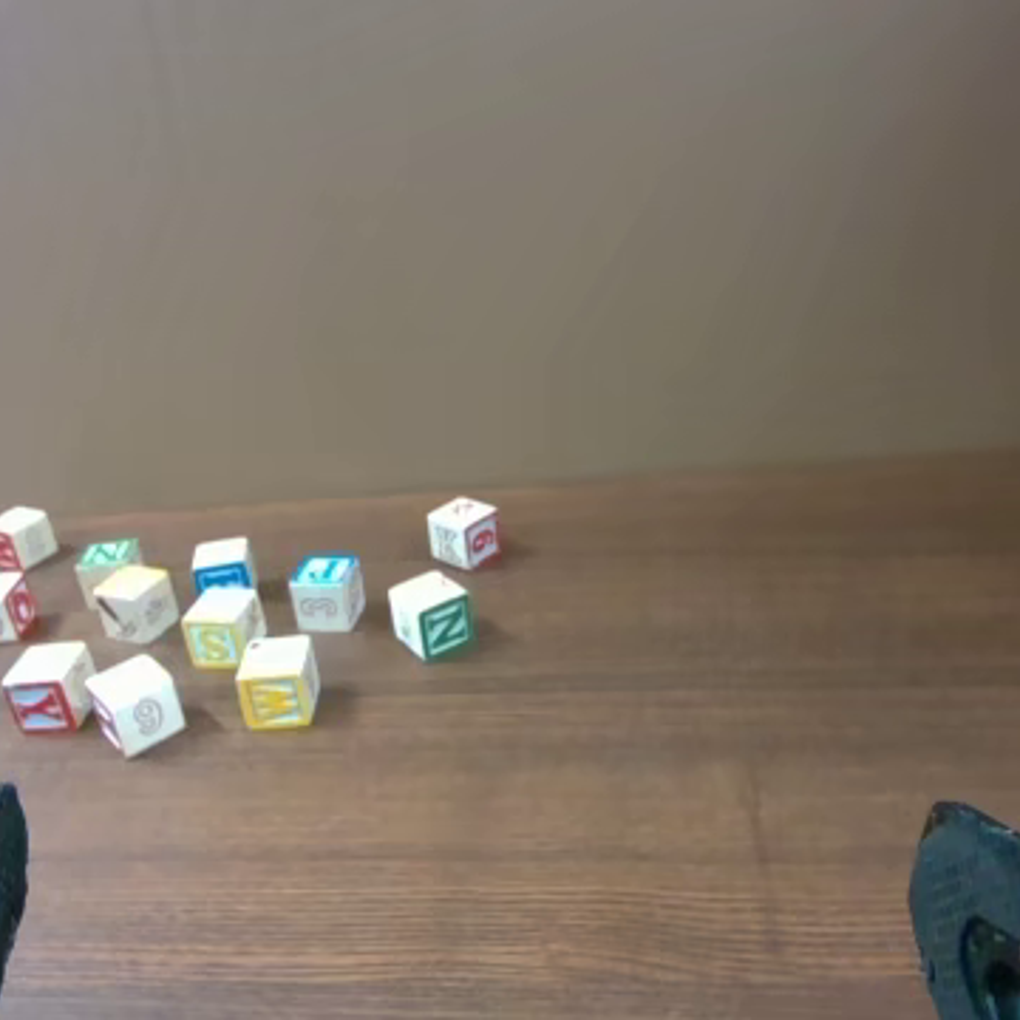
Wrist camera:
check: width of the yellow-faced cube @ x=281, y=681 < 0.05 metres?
Yes.

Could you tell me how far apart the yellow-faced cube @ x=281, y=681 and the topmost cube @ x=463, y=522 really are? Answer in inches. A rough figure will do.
6 inches.

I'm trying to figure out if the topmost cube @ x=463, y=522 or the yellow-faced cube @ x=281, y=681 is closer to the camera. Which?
The yellow-faced cube.

